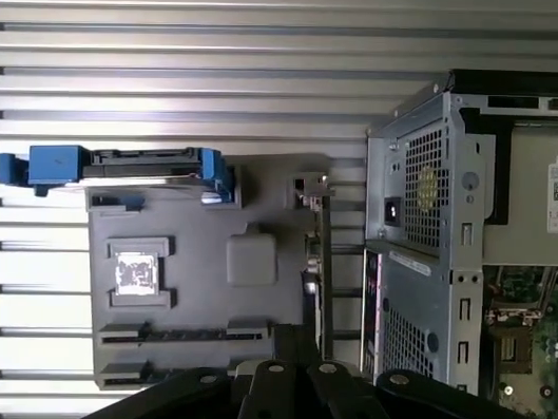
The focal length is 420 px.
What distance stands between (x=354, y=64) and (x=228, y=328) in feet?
0.849

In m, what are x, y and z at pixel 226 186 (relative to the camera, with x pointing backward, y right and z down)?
(-0.279, -0.035, -0.016)

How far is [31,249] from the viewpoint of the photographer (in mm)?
369

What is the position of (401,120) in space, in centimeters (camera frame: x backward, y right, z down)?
(-29.5, 8.6, -6.2)

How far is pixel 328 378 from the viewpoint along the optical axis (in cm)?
10.8

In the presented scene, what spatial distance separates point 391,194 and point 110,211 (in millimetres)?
243

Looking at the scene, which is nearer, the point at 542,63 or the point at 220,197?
the point at 220,197

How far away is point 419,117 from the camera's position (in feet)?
0.896

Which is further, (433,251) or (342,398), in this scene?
(433,251)

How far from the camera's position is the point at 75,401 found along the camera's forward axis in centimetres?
37.3

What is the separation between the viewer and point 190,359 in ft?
1.207

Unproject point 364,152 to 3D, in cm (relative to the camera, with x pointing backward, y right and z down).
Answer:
(-38.1, 7.7, -5.2)

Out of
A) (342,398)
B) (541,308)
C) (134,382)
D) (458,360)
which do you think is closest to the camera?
(342,398)

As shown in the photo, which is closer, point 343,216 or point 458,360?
point 458,360

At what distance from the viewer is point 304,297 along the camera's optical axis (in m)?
0.304

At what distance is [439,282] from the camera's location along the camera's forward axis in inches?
8.80

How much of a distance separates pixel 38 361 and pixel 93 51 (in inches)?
11.33

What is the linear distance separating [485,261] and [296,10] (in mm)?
273

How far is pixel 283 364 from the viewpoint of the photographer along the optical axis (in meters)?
0.118

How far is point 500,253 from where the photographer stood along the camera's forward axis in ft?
0.750

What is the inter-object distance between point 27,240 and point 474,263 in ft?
1.189

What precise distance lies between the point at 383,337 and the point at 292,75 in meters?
0.235

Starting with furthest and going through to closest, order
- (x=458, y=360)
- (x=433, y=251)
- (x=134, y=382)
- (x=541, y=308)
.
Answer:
(x=541, y=308) > (x=134, y=382) > (x=433, y=251) > (x=458, y=360)
